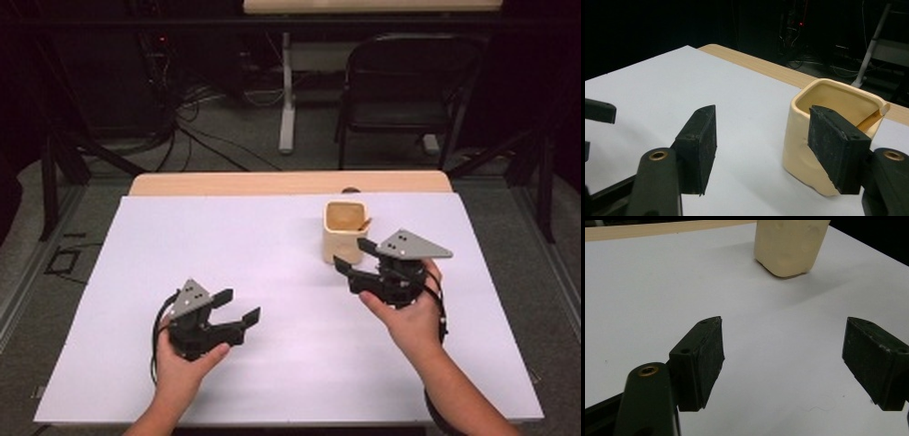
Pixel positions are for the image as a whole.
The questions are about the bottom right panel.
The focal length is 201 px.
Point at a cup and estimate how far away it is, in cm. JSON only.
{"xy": [790, 245], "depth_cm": 26.4}
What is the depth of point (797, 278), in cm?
32.0
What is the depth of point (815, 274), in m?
0.338
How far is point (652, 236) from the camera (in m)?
0.326
